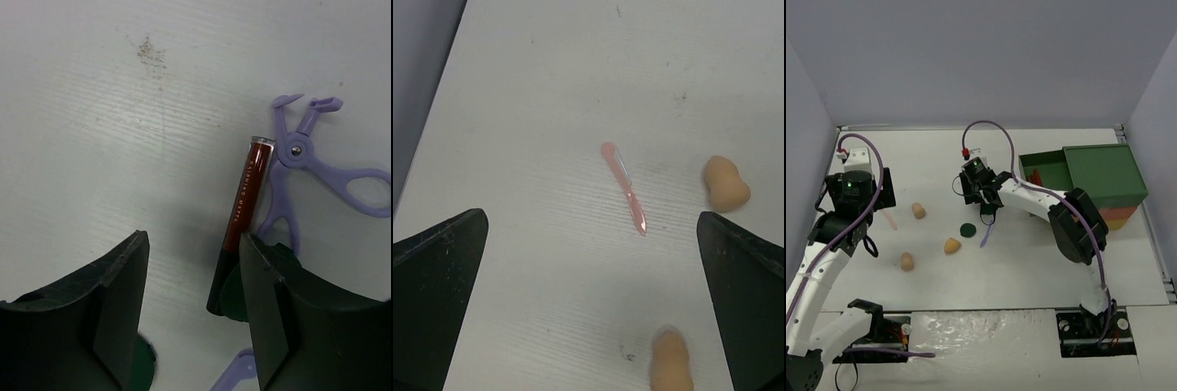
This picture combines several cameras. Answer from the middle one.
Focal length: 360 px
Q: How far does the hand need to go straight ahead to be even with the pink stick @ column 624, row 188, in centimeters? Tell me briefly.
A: About 14.8cm.
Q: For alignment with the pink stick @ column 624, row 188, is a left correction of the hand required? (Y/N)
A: N
